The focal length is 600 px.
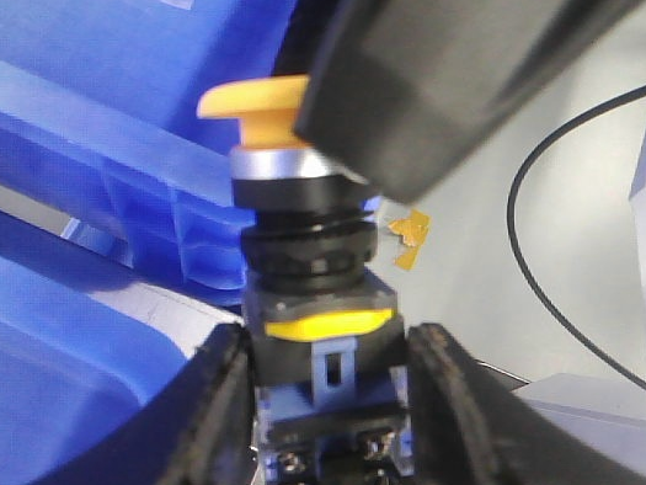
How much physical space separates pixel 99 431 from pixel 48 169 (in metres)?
0.140

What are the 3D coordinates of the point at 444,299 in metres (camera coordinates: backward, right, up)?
(-1.250, 0.251, -0.118)

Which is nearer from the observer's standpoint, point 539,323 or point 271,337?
point 271,337

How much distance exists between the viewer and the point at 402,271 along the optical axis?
1.266 metres

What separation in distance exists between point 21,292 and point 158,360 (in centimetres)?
4.6

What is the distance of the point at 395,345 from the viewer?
11.4cm

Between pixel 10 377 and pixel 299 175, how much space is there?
0.896 feet

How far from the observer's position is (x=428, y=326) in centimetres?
11.2

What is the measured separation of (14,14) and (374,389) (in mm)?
385

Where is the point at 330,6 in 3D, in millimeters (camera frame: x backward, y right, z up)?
(-108, 1, 42)

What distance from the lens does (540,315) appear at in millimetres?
1252

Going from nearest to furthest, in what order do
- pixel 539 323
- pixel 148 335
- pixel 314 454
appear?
pixel 314 454, pixel 148 335, pixel 539 323

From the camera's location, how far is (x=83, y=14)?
397 millimetres

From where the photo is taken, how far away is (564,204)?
1.359 meters

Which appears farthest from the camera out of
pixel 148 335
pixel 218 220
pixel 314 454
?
pixel 218 220

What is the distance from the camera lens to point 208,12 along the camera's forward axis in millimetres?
415

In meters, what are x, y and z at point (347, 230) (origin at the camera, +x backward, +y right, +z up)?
(-0.109, 0.004, 0.002)

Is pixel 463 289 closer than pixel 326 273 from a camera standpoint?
No

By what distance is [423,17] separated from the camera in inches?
3.36

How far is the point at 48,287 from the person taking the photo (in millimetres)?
187

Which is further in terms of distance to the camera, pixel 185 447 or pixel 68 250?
pixel 68 250

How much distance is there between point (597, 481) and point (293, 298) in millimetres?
57

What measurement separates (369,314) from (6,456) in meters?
0.271
